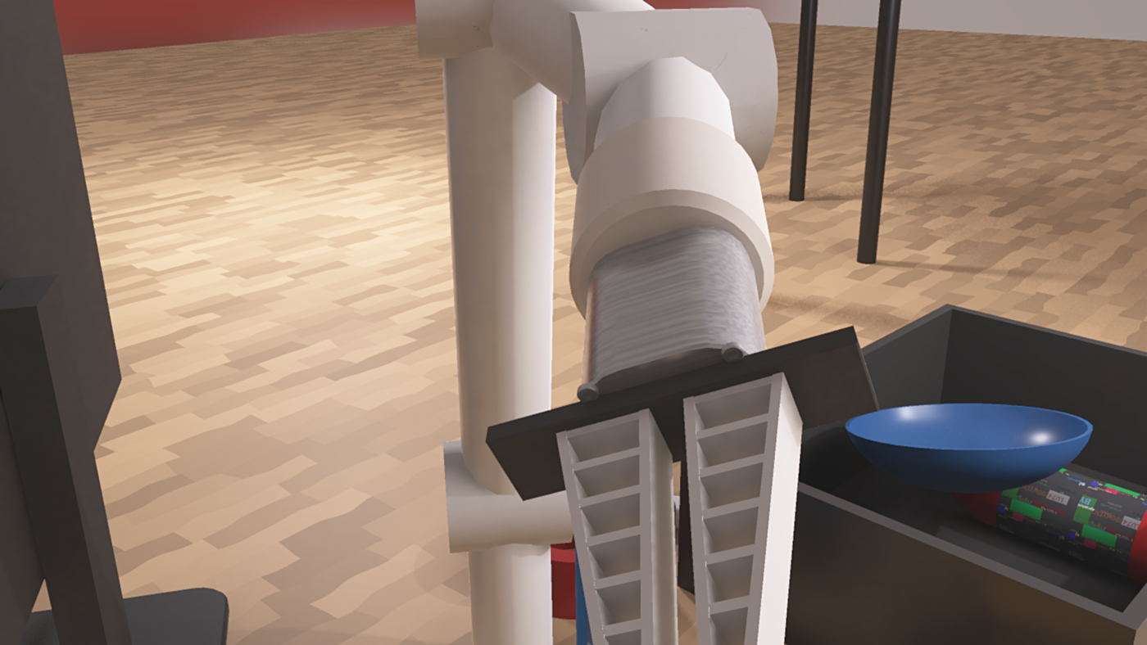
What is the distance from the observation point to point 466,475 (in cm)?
52.7

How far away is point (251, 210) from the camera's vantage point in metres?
1.84

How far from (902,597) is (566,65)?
0.42 meters

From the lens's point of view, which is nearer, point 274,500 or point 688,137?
point 688,137

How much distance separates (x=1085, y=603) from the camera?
54.5cm

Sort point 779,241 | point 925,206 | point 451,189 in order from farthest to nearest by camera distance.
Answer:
point 925,206 → point 779,241 → point 451,189

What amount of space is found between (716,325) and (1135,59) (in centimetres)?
425.5

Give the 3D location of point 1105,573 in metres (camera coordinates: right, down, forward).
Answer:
(0.399, 0.188, 0.770)

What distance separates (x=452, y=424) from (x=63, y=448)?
19.42 inches

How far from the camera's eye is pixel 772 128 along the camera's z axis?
34.8cm

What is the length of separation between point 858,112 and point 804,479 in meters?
2.12

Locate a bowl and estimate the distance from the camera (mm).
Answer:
[969,434], 840 mm

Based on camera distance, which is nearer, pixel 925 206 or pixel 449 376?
pixel 449 376

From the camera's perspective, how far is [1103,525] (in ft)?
2.46

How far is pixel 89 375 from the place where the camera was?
74.0 centimetres

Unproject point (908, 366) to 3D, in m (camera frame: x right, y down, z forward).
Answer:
(0.305, 0.040, 0.935)

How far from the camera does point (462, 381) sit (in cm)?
49.6

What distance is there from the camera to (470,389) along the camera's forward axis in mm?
493
